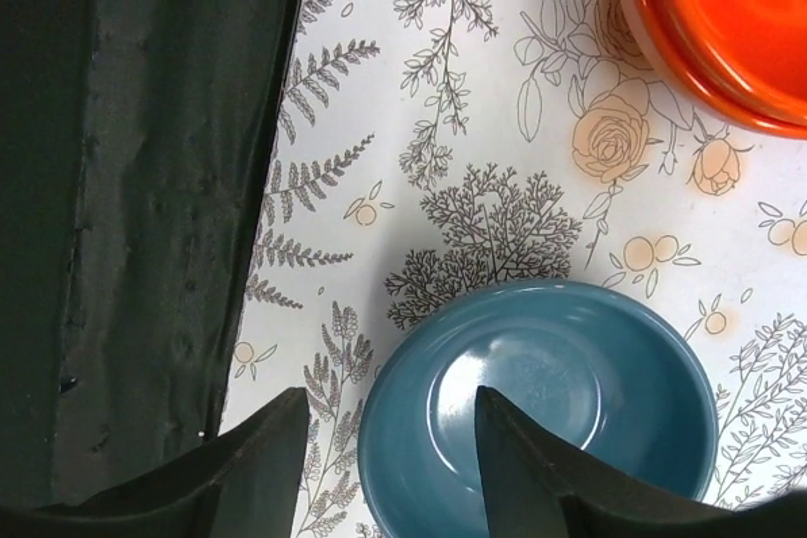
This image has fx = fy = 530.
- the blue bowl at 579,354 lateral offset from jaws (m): 0.071 to the right
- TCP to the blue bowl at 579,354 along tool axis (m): 0.040
